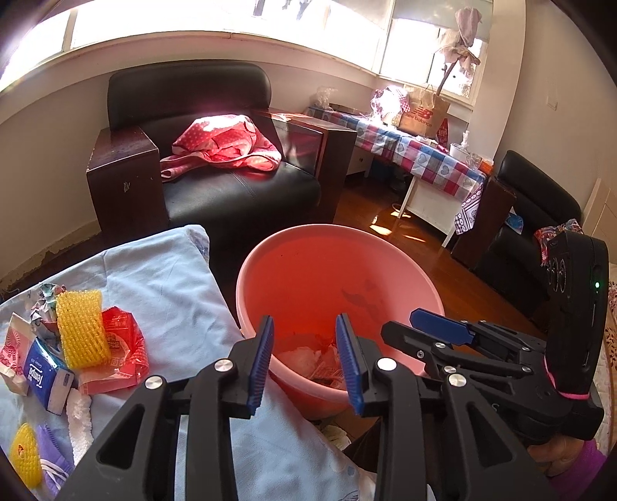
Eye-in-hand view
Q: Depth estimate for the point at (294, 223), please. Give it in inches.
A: 33.7 in
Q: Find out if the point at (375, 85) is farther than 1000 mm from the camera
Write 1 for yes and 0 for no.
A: 1
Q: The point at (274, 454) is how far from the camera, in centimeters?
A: 13.9 cm
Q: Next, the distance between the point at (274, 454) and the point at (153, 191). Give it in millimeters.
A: 554 mm
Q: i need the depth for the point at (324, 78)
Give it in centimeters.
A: 138.8 cm
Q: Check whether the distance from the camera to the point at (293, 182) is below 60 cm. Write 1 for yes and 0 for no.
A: 0
